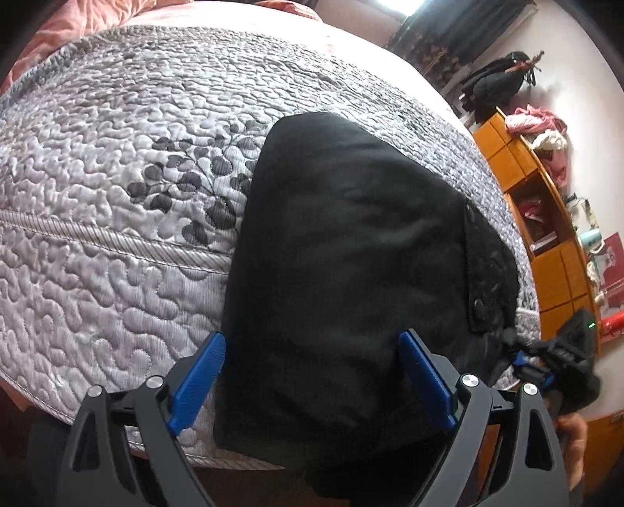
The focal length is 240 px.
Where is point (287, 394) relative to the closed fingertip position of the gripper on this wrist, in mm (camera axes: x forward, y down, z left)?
(-27, 28, 11)

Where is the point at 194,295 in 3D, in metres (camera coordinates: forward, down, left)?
(0.164, 0.023, 0.089)

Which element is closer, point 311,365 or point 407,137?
point 311,365

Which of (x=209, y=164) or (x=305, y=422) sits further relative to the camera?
(x=209, y=164)

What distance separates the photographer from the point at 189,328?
6.12 inches

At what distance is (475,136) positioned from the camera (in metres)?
1.71

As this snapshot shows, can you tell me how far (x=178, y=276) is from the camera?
16.4cm

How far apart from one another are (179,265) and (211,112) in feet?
0.62

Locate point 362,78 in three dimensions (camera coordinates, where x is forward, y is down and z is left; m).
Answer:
(0.445, -0.458, -0.125)

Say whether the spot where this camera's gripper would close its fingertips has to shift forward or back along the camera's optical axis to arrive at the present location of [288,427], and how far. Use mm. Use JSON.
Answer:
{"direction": "back", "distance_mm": 30}

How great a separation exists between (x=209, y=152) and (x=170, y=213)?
0.246 feet

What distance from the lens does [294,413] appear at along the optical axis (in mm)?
101

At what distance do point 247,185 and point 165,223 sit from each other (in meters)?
0.08

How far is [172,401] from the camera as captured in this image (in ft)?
0.20

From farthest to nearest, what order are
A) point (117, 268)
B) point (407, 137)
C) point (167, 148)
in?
point (407, 137)
point (167, 148)
point (117, 268)

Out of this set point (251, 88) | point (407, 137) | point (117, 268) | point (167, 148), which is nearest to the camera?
point (117, 268)

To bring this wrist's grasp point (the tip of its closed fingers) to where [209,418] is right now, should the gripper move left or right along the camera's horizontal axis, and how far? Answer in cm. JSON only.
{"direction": "left", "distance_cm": 7.3}

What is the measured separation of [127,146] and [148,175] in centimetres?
5.6

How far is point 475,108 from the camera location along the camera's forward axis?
1.62 metres

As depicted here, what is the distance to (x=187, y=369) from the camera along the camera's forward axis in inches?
3.09

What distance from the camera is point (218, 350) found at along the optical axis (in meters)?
0.11

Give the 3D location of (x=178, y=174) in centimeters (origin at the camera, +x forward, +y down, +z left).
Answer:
(18.3, -8.3, 12.1)

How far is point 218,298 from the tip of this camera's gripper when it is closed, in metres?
0.08

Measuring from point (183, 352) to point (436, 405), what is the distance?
159mm

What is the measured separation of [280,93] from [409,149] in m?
0.23

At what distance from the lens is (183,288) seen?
0.16m

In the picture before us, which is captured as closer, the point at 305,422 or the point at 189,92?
the point at 305,422
